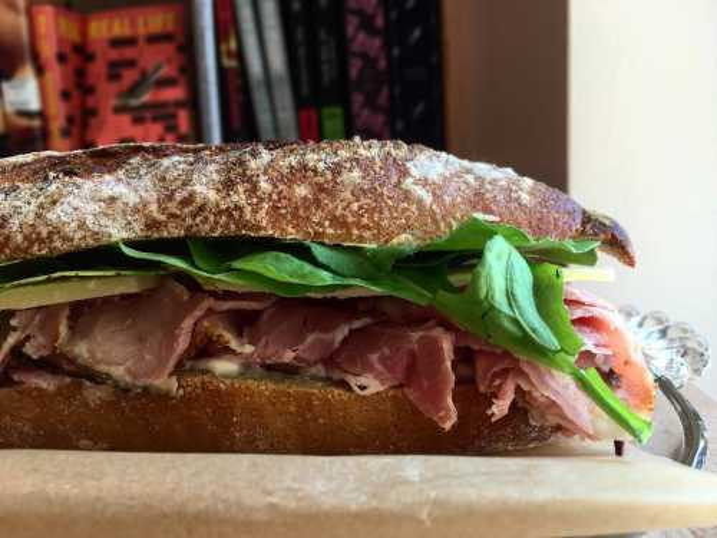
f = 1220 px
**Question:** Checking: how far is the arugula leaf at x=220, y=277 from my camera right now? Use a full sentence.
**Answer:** In this image, the depth of the arugula leaf at x=220, y=277 is roughly 33.0 centimetres.

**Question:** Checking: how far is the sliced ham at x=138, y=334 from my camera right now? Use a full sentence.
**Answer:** In this image, the depth of the sliced ham at x=138, y=334 is roughly 34.8 centimetres.

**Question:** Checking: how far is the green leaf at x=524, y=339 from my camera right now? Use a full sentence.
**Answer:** In this image, the depth of the green leaf at x=524, y=339 is roughly 32.6 centimetres.

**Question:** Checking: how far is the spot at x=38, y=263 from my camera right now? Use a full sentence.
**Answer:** In this image, the depth of the spot at x=38, y=263 is roughly 34.9 centimetres.

